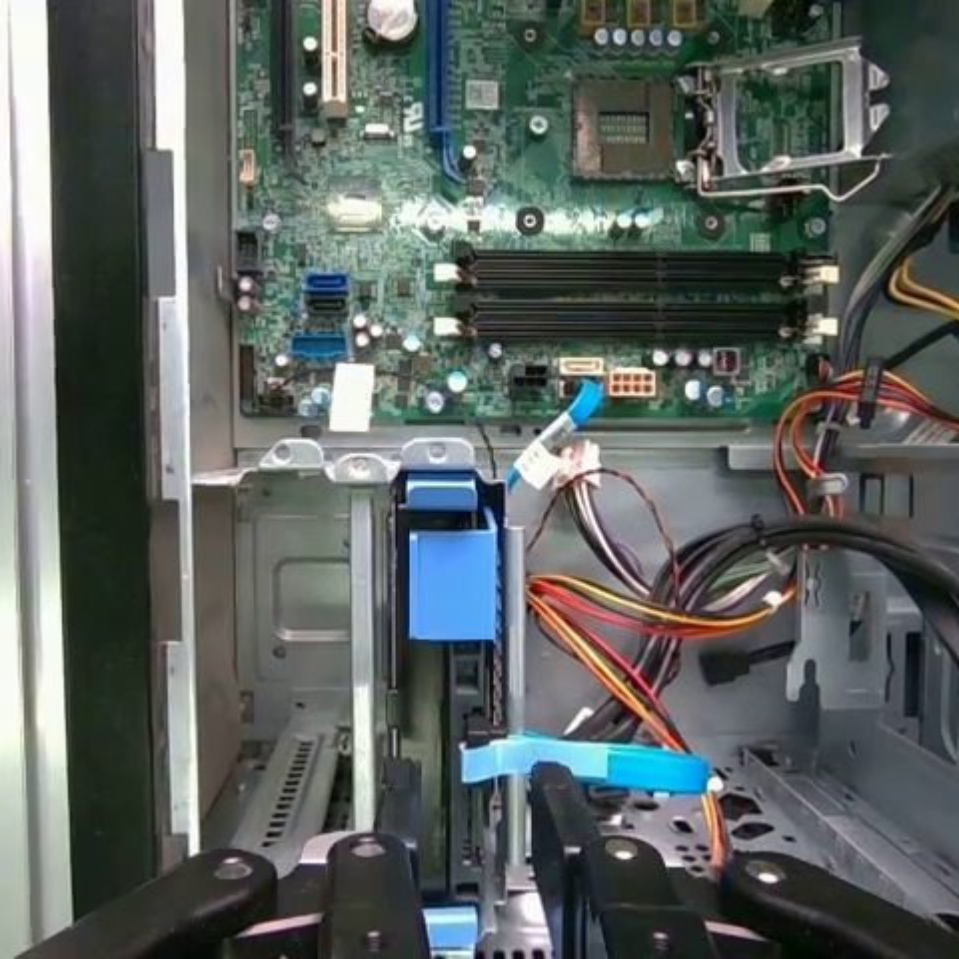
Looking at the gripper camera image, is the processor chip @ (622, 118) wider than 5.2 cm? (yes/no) no
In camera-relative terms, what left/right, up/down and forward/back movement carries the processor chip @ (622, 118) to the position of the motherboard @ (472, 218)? 6.1 cm to the left, 4.1 cm down, 0.2 cm forward
